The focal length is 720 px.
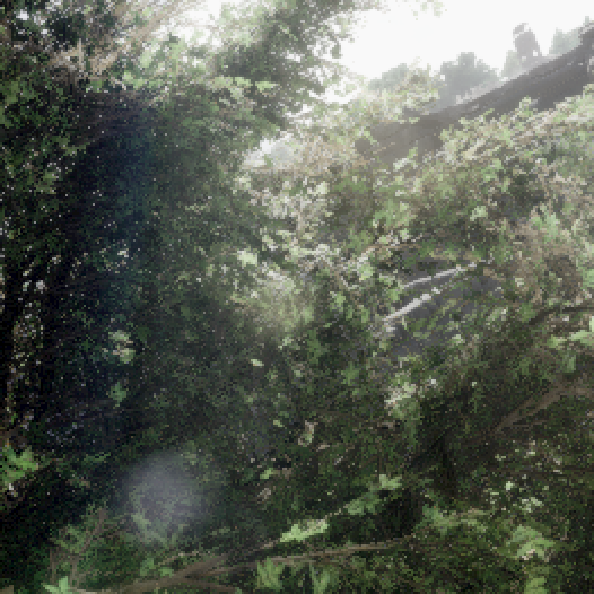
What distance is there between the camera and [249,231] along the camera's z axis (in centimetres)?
392

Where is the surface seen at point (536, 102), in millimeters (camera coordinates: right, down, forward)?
(6165, -4904, 20573)

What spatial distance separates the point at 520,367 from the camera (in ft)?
8.09

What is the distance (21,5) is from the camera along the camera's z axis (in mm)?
2295

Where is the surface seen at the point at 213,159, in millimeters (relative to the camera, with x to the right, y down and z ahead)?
(-378, -571, 3207)

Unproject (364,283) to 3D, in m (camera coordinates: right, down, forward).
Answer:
(0.39, -0.05, 4.55)

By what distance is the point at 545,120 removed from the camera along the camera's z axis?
524 centimetres

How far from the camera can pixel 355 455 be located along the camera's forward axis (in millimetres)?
2826

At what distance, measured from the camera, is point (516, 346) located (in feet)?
8.29

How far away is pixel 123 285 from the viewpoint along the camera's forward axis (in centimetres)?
390

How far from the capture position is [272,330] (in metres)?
5.12

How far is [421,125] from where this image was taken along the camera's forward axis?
19.9m
